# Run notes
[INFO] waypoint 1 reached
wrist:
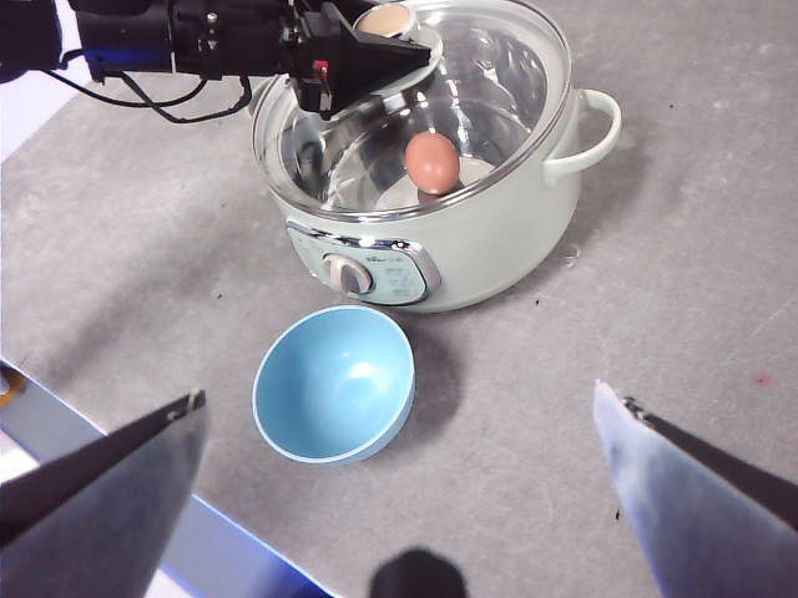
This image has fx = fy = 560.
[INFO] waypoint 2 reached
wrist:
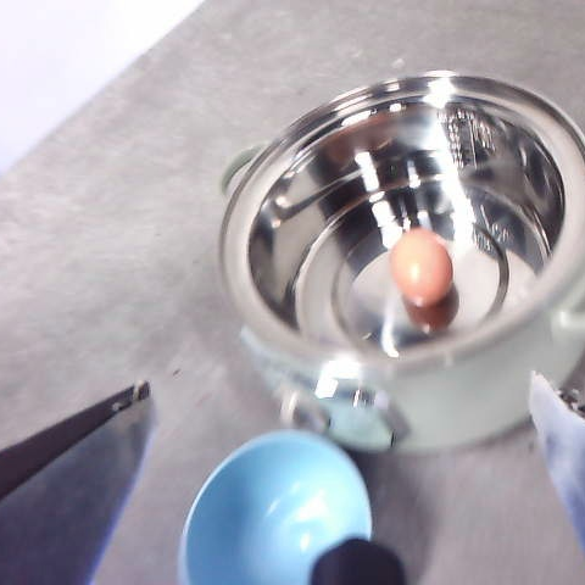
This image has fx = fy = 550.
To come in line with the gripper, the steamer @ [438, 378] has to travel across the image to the left.
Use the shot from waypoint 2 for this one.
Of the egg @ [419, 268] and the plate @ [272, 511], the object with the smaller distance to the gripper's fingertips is the egg.
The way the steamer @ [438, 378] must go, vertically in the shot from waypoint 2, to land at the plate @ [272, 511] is down.
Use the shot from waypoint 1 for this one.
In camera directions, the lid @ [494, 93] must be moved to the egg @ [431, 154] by 2.1 inches to the left, 2.3 inches down and 1.0 inches back.
